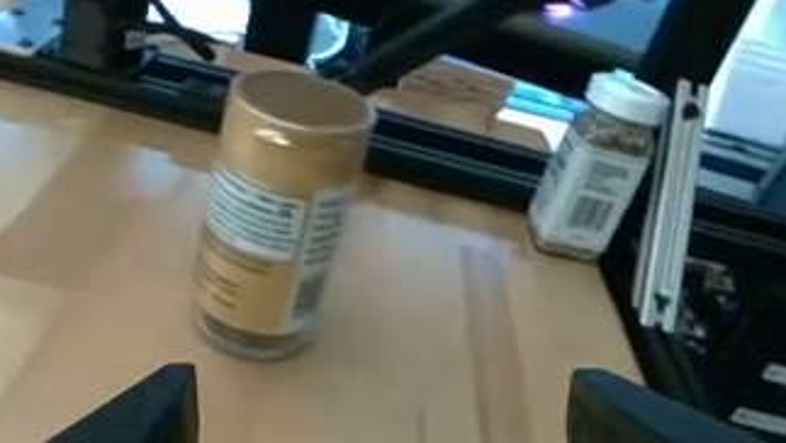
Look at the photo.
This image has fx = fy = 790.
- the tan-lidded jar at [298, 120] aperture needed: 0.052 m.
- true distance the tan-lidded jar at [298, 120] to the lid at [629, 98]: 0.237 m.
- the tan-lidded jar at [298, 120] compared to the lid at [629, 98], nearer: The tan-lidded jar.
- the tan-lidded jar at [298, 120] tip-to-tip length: 0.120 m.
